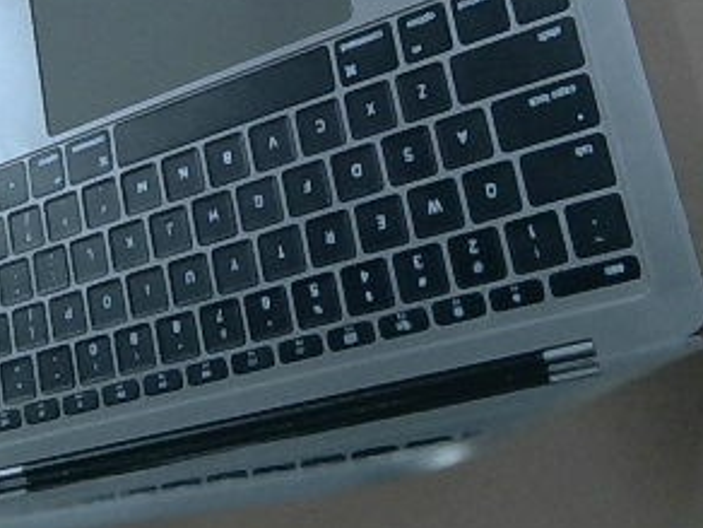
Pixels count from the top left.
(1) Less than 290 millimetres between the lens and the surface at <80, 326>?
Solution: no
(2) Work out which of the surface at <627, 223> and the surface at <205, 138> is closer to the camera.
Solution: The surface at <627, 223> is closer to the camera.
(3) The surface at <42, 213> is how far from the camera?
Solution: About 433 millimetres from the camera.
(4) What is the distance between the camera and the surface at <432, 206>?
Solution: That's 361 millimetres.
(5) How far away from the viewer does the surface at <465, 18> sit?
Solution: I'd estimate 359 millimetres.
(6) Work out how far the surface at <44, 309> is from the camera's viewpoint.
Solution: Its depth is about 430 millimetres.
(7) How far is it from the surface at <432, 206> over to the surface at <465, 18>?
Solution: 62 millimetres
